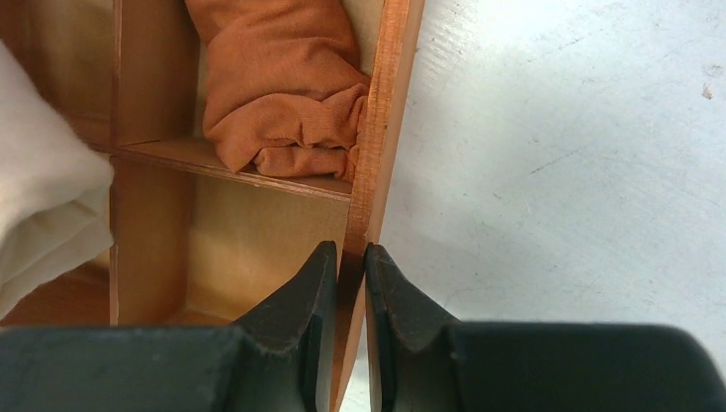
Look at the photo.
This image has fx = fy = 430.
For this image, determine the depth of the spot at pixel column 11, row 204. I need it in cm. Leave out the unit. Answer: 9.4
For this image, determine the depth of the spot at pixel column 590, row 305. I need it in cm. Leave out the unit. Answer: 17.4
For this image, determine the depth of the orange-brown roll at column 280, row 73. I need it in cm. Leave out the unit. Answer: 13.1
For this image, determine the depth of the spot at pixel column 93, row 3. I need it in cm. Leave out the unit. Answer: 17.6
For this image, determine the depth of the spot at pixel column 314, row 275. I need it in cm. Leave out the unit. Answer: 10.9
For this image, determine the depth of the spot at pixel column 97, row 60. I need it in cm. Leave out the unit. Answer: 18.2
